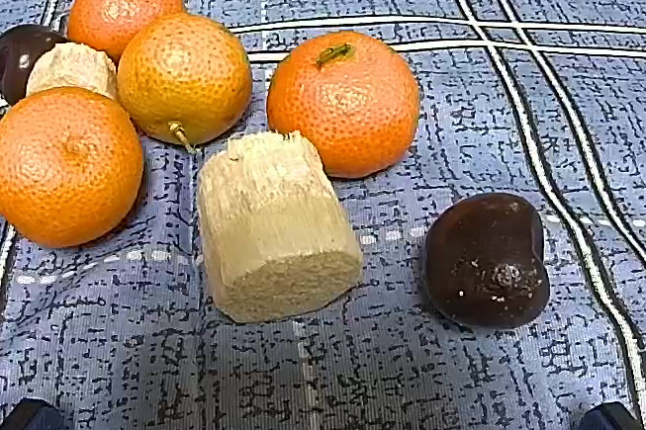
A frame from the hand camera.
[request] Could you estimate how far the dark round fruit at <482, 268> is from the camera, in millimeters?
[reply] 112 mm
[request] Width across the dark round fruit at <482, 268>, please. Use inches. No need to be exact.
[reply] 1 in
